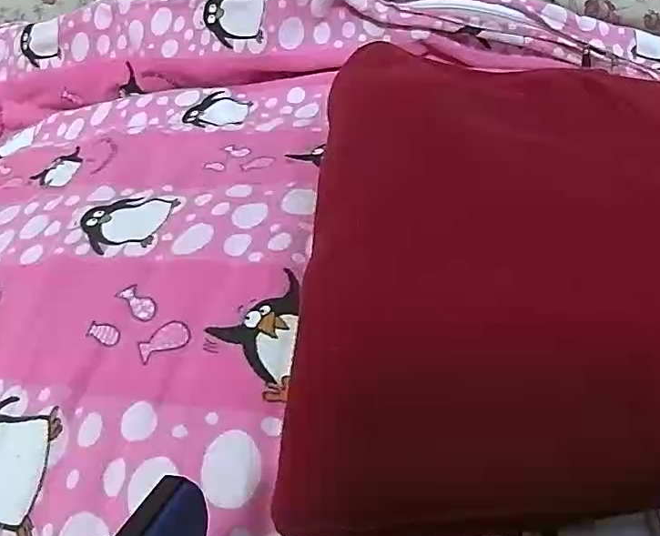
Between the point at (70,95) and the point at (493,238), the more distant from the lens is the point at (70,95).
From the viewpoint, the point at (339,106) is farther than the point at (152,462) by approximately 8 cm.
The camera's distance to the point at (144,274) comes out to 23 cm.
